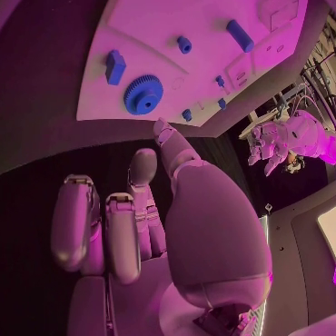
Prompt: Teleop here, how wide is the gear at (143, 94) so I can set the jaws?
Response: approx. 6 cm

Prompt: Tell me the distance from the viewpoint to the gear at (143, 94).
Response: approx. 14 cm

